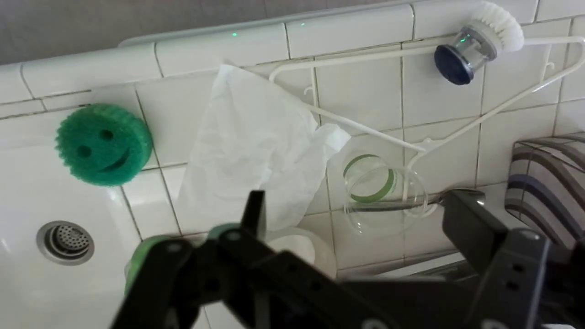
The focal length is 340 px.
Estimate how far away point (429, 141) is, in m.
0.469
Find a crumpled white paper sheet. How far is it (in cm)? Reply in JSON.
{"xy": [256, 150], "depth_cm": 44.6}
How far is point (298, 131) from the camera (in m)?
0.445
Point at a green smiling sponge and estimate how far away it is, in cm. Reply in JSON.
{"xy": [104, 145], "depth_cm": 39.5}
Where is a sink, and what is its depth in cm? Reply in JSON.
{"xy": [27, 183], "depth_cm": 44.7}
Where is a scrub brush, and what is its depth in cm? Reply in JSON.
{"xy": [475, 45], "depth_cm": 38.4}
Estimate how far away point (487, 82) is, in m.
0.448
